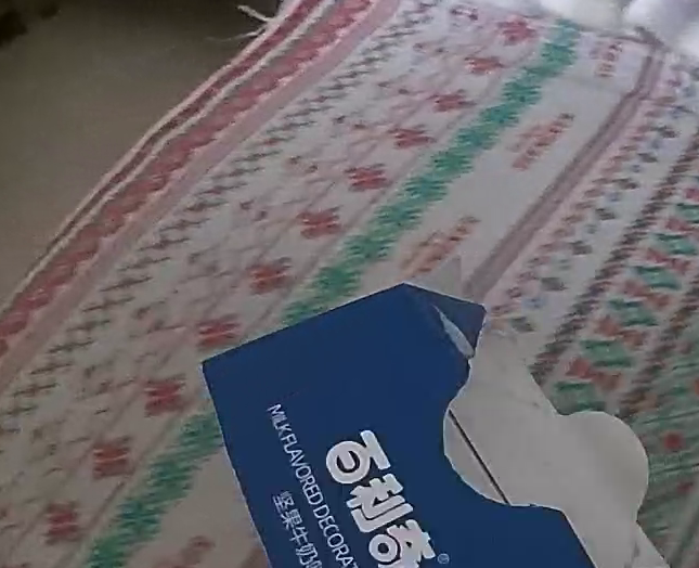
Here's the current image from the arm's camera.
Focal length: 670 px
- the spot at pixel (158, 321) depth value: 240 mm
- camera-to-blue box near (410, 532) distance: 99 mm
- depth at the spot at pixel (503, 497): 102 mm
